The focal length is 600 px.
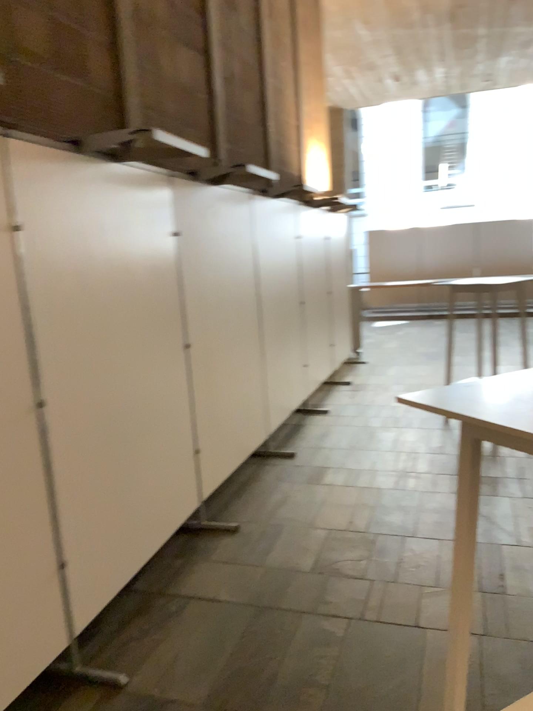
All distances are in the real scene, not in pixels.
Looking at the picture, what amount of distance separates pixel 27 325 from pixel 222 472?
2.01 metres

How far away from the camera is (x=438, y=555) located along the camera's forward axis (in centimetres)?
293

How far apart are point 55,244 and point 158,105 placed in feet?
5.52

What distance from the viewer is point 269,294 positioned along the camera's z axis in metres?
4.34

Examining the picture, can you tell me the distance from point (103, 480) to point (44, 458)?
40 cm

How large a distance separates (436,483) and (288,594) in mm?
1514

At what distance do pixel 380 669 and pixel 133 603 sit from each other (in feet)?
3.78

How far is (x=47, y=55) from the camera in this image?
8.17 feet

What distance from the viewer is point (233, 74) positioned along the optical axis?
4238mm

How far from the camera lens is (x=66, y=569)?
2186 mm

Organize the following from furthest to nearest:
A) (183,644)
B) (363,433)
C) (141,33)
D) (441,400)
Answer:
(363,433), (141,33), (183,644), (441,400)

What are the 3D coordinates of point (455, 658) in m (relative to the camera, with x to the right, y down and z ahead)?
(0.44, 0.72, 1.39)

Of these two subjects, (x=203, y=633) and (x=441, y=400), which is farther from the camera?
(x=203, y=633)

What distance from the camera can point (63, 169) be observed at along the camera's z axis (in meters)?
2.24

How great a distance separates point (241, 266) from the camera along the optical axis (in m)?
3.99

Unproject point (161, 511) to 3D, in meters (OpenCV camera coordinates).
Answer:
(-0.52, 0.82, 2.99)

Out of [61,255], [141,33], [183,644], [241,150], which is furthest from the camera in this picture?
[241,150]

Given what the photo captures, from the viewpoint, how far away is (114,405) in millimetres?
2533

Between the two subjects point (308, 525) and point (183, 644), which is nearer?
point (183, 644)

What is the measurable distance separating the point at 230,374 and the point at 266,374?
0.53 m

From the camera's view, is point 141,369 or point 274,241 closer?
point 141,369

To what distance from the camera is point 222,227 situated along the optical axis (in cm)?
371

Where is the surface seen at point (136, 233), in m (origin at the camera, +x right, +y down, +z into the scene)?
(-0.59, -0.52, 2.71)
